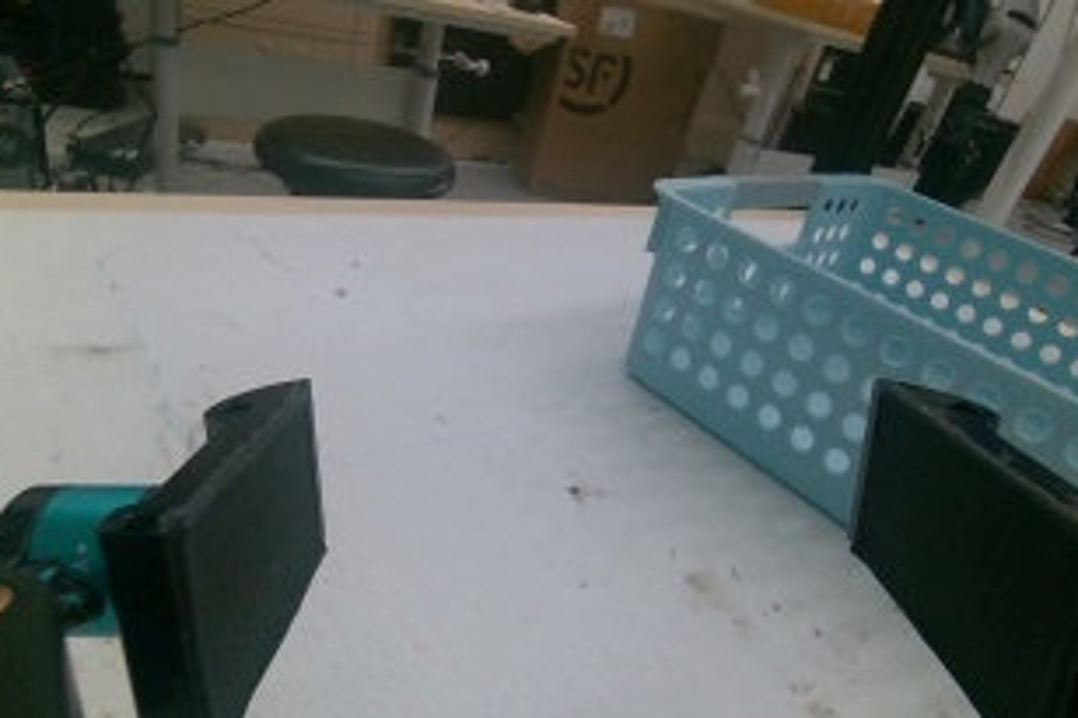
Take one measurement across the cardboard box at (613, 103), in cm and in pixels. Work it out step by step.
True size ≈ 55.4 cm
Edge pixels: (533, 81), (688, 125)
Size in pixels = √((688 - 533)² + (125 - 81)²) = 161 px
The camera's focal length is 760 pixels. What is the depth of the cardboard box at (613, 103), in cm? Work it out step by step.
Distance = focal length · true size / size in pixels = 760 · 55.4 / 161 = 261.5 cm
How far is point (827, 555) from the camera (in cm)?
26.8
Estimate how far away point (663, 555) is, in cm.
24.7
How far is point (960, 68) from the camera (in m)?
2.14
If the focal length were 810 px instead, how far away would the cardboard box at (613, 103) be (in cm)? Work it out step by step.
Distance = focal length · true size / size in pixels = 810 · 55.4 / 161 = 278.7 cm
